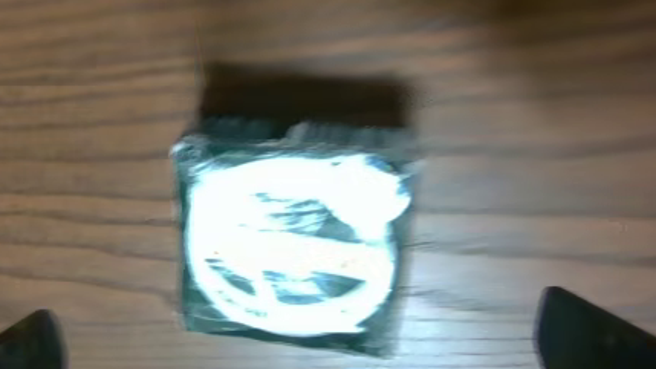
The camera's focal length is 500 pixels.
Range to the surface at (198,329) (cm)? 15 cm or so.
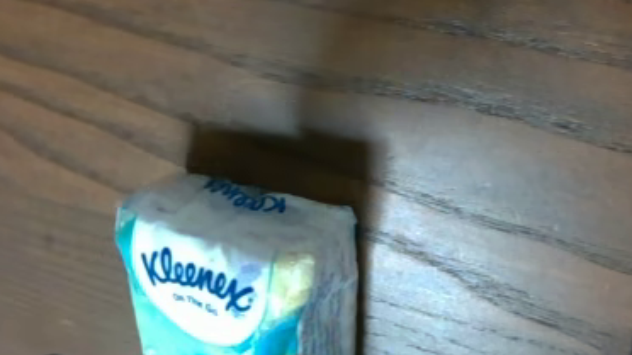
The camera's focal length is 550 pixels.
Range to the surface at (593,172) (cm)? 11 cm or so.
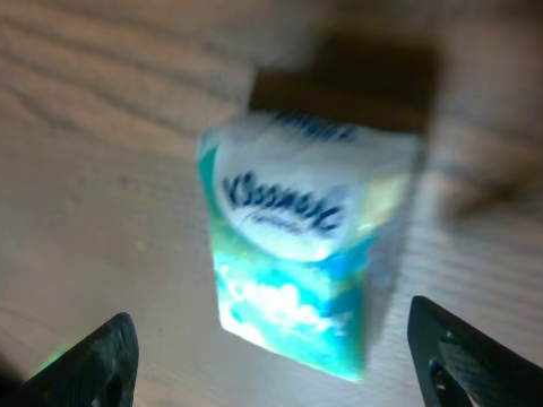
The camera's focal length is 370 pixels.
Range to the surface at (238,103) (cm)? 11 cm or so.
